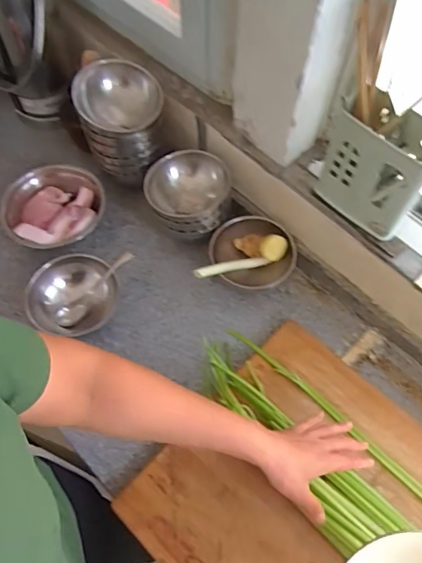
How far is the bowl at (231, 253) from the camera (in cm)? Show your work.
Edges: (208, 252), (296, 252)
Actual size ≈ 15.4 cm
Size in the image = 296 - 208 = 88 px
Focal length ≈ 440 px
Depth = focal length * actual size / size in the image = 440 * 15.4 / 88 = 77.0 cm
